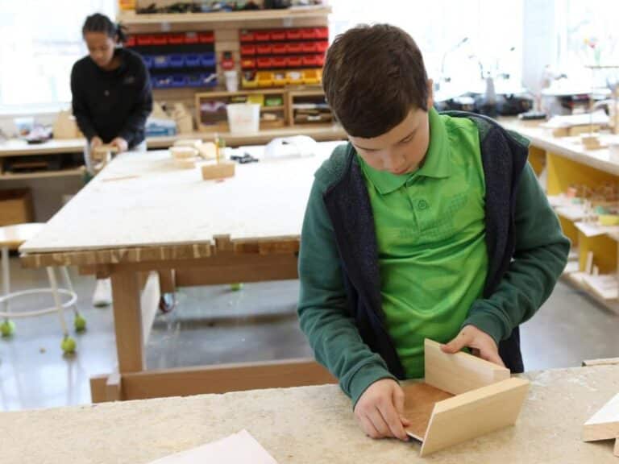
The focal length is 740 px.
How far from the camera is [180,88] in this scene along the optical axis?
525cm

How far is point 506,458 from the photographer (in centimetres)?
92

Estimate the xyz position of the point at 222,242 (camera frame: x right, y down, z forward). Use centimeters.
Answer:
(-24, 3, 204)

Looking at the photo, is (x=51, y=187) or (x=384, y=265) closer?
(x=384, y=265)

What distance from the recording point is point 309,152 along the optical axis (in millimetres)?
3365

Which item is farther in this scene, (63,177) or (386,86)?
(63,177)

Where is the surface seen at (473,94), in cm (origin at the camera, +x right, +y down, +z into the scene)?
(105, -88, 476)

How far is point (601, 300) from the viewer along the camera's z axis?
11.8 ft

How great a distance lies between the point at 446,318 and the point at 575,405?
239mm

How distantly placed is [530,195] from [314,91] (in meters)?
3.97

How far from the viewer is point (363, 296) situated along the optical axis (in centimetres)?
118

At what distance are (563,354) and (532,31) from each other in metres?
2.71

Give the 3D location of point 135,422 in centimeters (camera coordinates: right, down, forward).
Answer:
(-25, 27, 106)

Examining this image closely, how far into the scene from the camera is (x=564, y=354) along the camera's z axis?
10.0 feet

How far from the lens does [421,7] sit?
5.21m

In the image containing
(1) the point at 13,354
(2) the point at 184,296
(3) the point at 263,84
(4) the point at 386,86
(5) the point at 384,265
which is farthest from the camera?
(3) the point at 263,84

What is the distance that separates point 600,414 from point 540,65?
4.45 meters

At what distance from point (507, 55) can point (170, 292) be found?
9.39 feet

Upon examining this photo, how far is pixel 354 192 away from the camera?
116cm

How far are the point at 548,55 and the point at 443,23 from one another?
0.75 meters

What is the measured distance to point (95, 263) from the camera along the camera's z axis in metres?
2.05

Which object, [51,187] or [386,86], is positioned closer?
[386,86]

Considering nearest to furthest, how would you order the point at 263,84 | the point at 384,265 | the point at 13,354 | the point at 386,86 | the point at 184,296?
1. the point at 386,86
2. the point at 384,265
3. the point at 13,354
4. the point at 184,296
5. the point at 263,84
